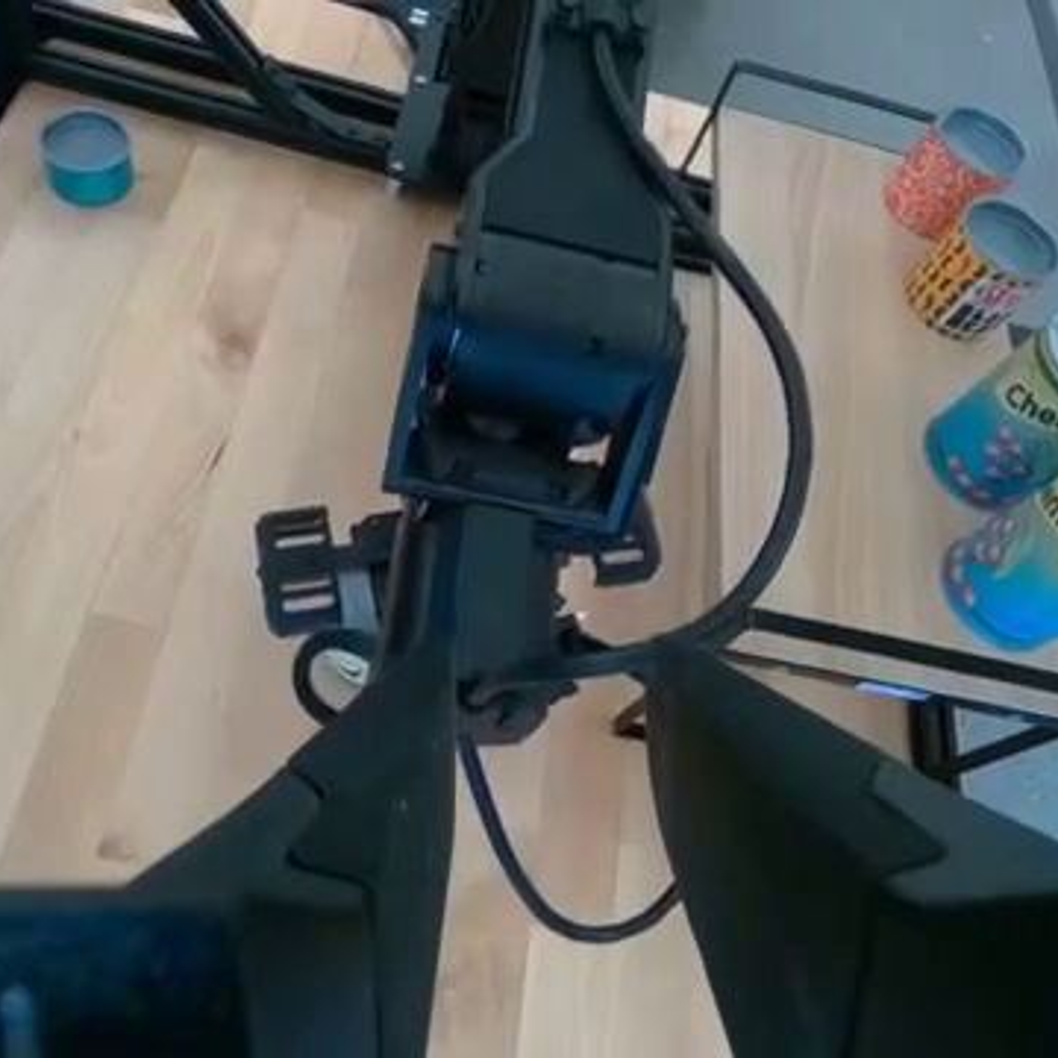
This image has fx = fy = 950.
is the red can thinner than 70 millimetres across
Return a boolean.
true
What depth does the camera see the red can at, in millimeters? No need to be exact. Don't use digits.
five hundred eighty-one millimetres
